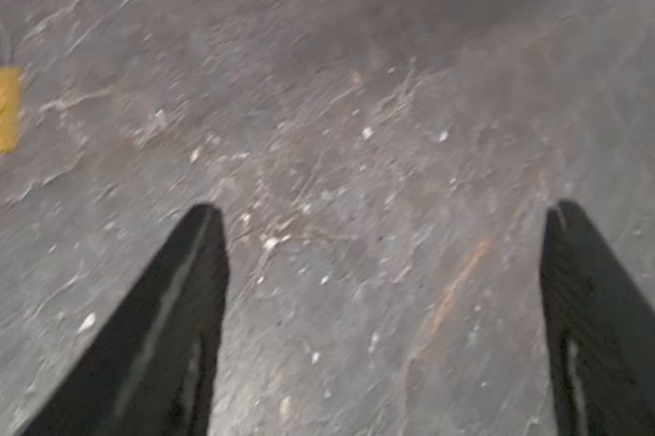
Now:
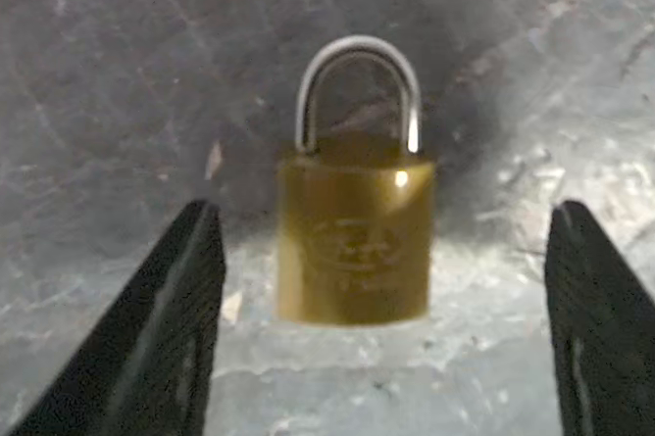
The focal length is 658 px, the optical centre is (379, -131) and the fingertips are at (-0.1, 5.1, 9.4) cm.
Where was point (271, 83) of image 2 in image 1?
out of view
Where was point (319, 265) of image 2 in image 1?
out of view
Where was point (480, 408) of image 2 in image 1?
[46, 219]
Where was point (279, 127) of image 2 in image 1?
out of view
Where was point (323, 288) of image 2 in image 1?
out of view
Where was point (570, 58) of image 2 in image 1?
[86, 19]
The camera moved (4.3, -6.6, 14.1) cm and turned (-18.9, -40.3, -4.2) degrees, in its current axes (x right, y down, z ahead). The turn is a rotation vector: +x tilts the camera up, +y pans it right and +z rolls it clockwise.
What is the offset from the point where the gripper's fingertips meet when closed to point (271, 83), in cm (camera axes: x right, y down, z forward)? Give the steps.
Match in image 1: out of view, so can't triangulate
Estimated depth ~ 11.2 cm
Right of the camera ~ -1.8 cm
Down from the camera ~ 3.4 cm
Offset = (right, down, depth) - fingertips = (-1.8, 3.4, 11.2) - (-0.1, 5.1, 9.4) = (-1.7, -1.7, 1.8) cm
Would closing now pinch that exact spot? no
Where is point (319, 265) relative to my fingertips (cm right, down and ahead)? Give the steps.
Match in image 1: out of view, so can't triangulate
Estimated depth ~ 10.3 cm
Right of the camera ~ -1.0 cm
Down from the camera ~ 5.8 cm
Offset = (right, down, depth) - fingertips = (-1.0, 5.8, 10.3) - (-0.1, 5.1, 9.4) = (-0.9, 0.7, 0.9) cm
Would closing now pinch that exact spot? maybe
